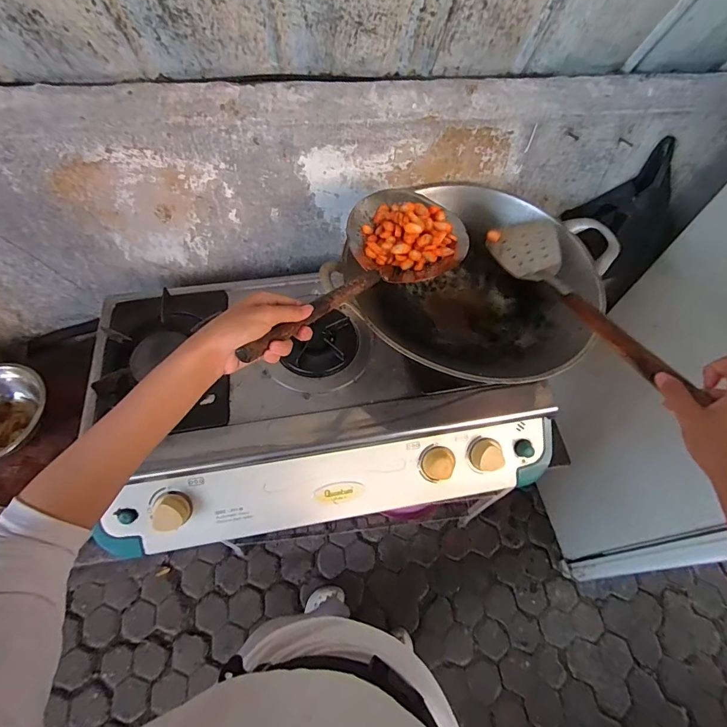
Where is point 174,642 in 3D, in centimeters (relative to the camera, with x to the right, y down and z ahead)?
(-54.4, 80.2, 122.9)

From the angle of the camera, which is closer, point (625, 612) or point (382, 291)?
point (382, 291)

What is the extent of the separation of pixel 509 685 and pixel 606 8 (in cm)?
158.1

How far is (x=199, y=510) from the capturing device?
0.624 metres

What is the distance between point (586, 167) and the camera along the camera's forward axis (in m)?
0.736

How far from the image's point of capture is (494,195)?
2.261 feet

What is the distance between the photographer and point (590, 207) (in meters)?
0.794

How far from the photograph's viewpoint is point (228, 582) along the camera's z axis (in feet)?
4.280

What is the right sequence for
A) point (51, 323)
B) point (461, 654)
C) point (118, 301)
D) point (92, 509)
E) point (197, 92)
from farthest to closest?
point (461, 654), point (51, 323), point (118, 301), point (197, 92), point (92, 509)

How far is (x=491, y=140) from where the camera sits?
66.1 centimetres

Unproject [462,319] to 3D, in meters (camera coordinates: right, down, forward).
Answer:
(0.168, -0.076, 0.697)

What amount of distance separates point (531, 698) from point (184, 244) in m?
1.505

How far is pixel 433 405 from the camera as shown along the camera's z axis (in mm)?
657

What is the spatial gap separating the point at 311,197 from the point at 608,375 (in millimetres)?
983

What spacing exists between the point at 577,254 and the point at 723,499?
1.377 ft

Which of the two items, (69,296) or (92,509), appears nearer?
(92,509)

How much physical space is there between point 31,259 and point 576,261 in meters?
0.921

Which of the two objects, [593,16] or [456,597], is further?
[456,597]

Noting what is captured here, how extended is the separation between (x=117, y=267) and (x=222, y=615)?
1054mm

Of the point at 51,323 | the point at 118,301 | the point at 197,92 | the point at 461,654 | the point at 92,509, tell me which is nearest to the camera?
the point at 92,509

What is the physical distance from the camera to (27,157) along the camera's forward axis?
563 mm

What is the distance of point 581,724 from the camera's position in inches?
47.41

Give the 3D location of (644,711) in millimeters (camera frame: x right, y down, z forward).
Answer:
(807, 997, 1230)
